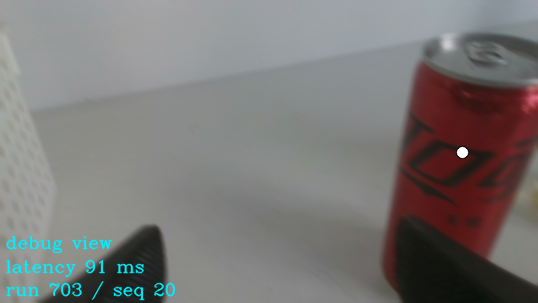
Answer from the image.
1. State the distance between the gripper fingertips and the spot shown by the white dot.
9.3 centimeters
